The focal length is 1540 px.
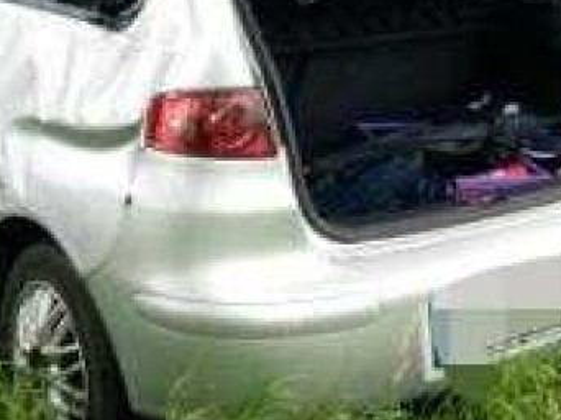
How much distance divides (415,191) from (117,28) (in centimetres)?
85

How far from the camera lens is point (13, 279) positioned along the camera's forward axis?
3.50 m

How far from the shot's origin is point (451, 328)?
3140 mm

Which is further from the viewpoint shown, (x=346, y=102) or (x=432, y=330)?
(x=346, y=102)

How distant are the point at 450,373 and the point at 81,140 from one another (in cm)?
90

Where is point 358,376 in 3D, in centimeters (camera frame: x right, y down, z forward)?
(15, 33, 304)

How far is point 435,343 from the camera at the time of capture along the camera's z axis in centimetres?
312

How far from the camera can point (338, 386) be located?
3027 millimetres

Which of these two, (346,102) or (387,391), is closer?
(387,391)

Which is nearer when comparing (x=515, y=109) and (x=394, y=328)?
(x=394, y=328)

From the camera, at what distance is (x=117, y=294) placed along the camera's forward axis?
3092 millimetres

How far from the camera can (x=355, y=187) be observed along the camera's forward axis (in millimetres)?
3592

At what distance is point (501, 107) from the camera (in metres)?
4.08

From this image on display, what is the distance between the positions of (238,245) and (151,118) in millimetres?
304

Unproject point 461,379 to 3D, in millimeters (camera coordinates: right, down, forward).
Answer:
(376, 351, 3201)

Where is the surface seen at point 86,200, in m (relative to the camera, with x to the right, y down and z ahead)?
(-0.39, -0.02, 3.15)

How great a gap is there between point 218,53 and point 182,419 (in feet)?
2.37

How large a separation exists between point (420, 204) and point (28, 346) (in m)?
0.94

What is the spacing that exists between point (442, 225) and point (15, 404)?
96cm

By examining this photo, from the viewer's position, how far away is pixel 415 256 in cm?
314

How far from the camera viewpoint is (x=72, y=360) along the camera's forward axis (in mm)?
3338
